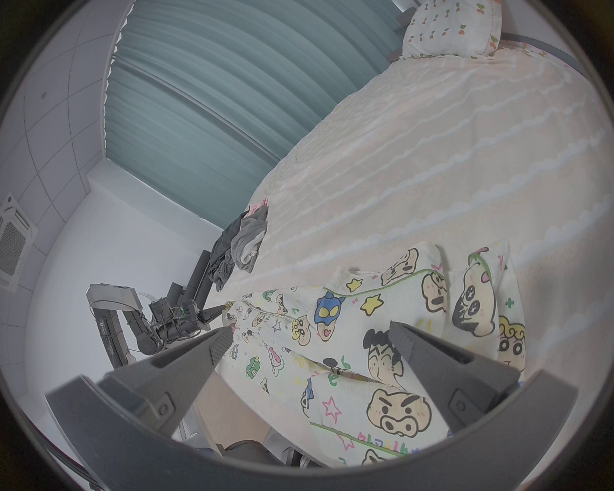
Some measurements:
**Question:** Say the depth of point <238, 337>.
1: 18.7 centimetres
2: 35.6 centimetres
**Answer:** 2

**Question:** Does point <291, 391> lie farther from the camera than point <337, 191>?
1: Yes
2: No
**Answer:** 2

**Question:** distance camera point <250, 101>
1: 110.6 centimetres
2: 193.0 centimetres
**Answer:** 1

**Question:** Distance of point <244, 263> from the lens?
1: 56.1 centimetres
2: 102.5 centimetres
3: 187.3 centimetres
**Answer:** 1

**Question:** Based on this photo, what's the distance between point <337, 191> and point <391, 265>?
1: 8.9 centimetres
2: 14.4 centimetres
3: 23.0 centimetres
4: 5.6 centimetres
**Answer:** 3

**Question:** Measure how far point <244, 263> and point <184, 269> are from each other.
1: 129.9 centimetres
2: 373.6 centimetres
3: 220.3 centimetres
4: 633.6 centimetres
**Answer:** 3

**Question:** How far is point <184, 269> from me, looking through this camera?
1: 207.9 centimetres
2: 427.4 centimetres
**Answer:** 1

